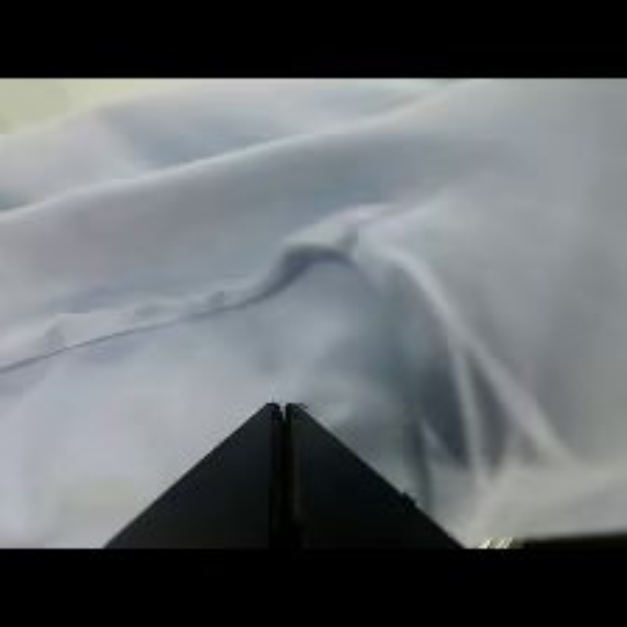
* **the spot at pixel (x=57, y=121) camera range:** 27 cm.
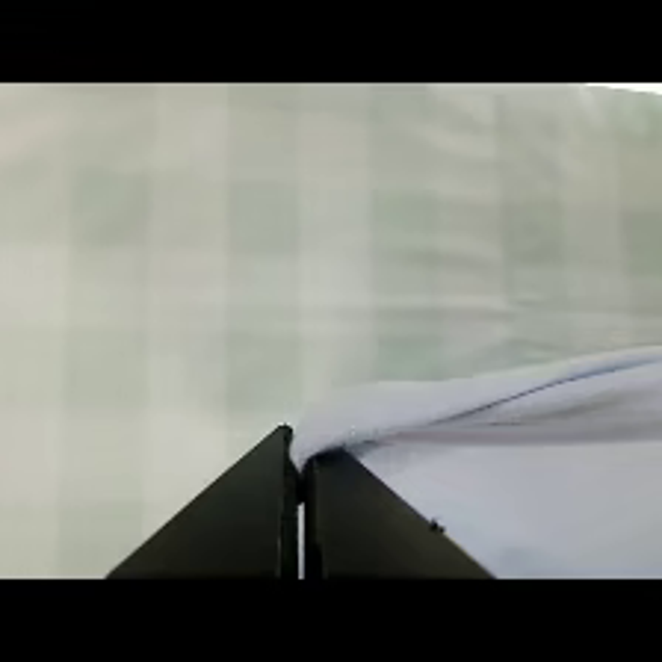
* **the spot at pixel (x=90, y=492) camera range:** 33 cm.
